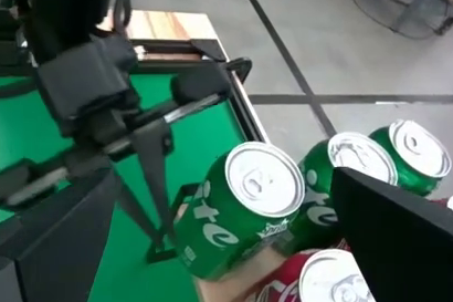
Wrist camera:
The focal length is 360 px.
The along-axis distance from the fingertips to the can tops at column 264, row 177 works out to 11 cm.
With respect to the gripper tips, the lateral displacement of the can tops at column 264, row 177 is 3 cm to the right.
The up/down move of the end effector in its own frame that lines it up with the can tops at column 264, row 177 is 6 cm down.
